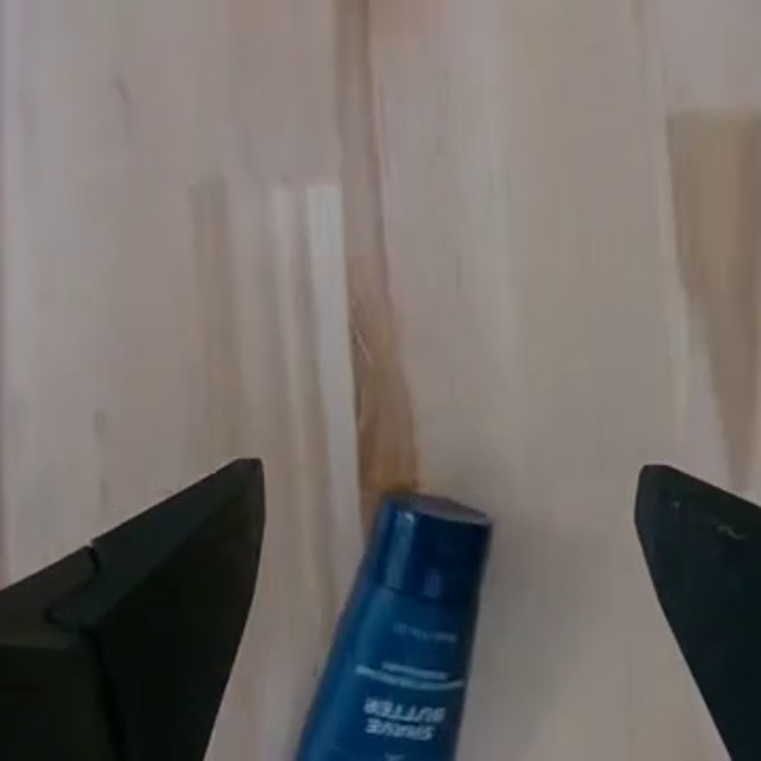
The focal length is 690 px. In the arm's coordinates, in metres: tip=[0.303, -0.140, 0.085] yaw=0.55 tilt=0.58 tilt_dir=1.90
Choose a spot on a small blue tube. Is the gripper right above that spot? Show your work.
Small blue tube: at (402, 630)
Going straight down, the gripper lands at: (404, 515)
Gap right in the picture ≈ 0.000 m
Gap up in the picture ≈ -0.026 m
Picture right, in the arm's axes = (cos(yaw), sin(yaw)) = (cos(0.55), sin(0.55)) = (0.853, 0.523)
Picture up, in the arm's axes = (-sin(yaw), cos(yaw)) = (-0.523, 0.853)
Move = gap right × picture right + gap up × picture up = 0.000 × (0.853, 0.523) + (-0.026) × (-0.523, 0.853) = (0.014, -0.022) m
New position = tip + move = (0.303, -0.140) + (0.014, -0.022) = (0.317, -0.162) m
Length of the move = √(0.014² + (-0.022)²) = 0.026 m
Lined up (within 0.02 m)? 0.026 ≥ 0.02, so no
